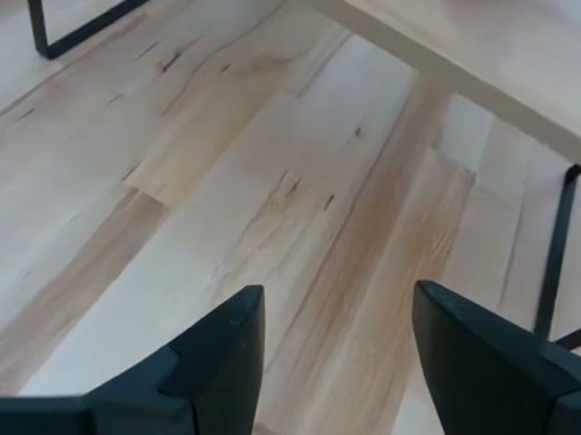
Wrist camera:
Query: What distance separates point (328, 33) from the camera?
Result: 17.7 in
Query: Distance to point (252, 34) exceeds distance to point (540, 371) by how much?
Result: 13.9 in
Query: Does the camera see point (65, 144) from a shorter distance than point (546, 106)?
Result: no
Query: Tell which is farther away: point (294, 369) or point (514, 418).
Result: point (294, 369)
Query: How much distance lies between point (540, 371) and point (328, 33), point to point?
Result: 17.0 in
Query: What's the as-the-crow-flies distance from point (294, 369) to point (65, 144)?
Result: 7.9 in
